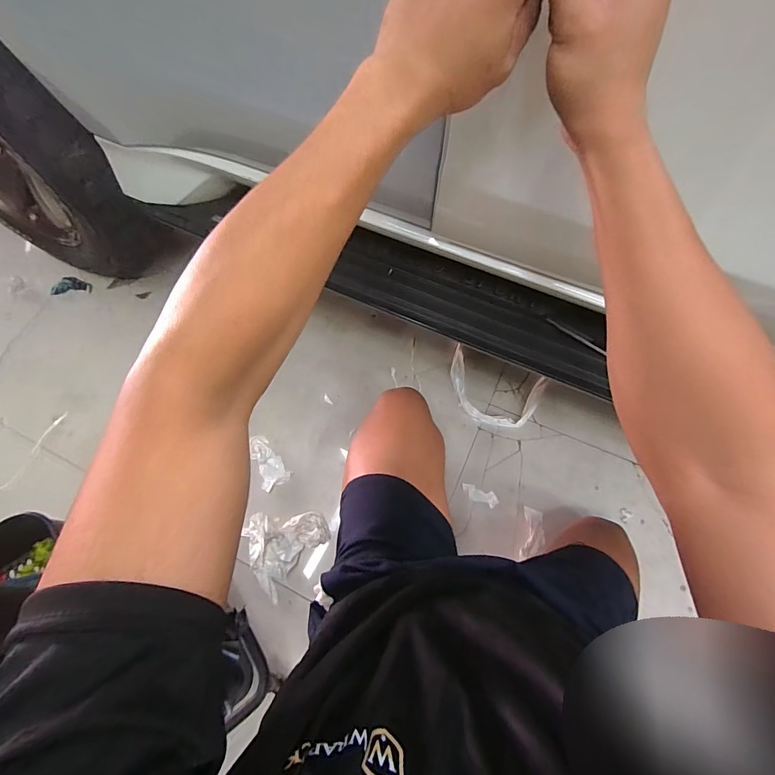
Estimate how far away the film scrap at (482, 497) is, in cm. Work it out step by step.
Endpoints: (462, 488), (499, 502)
Physical span ≈ 9.4 cm
Span in pixels = √((499 − 462)² + (502 − 488)²) = 40 px
Focal length ≈ 390 px
Depth = focal length × physical span ÷ span in pixels = 390 × 9.4 ÷ 40 = 91.7 cm
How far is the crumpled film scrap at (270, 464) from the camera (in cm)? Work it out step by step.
Endpoints: (251, 437), (281, 484)
Physical span ≈ 14.0 cm
Span in pixels = √((281 − 251)² + (484 − 437)²) = 56 px
Depth = focal length × physical span ÷ span in pixels = 390 × 14.0 ÷ 56 = 97.5 cm
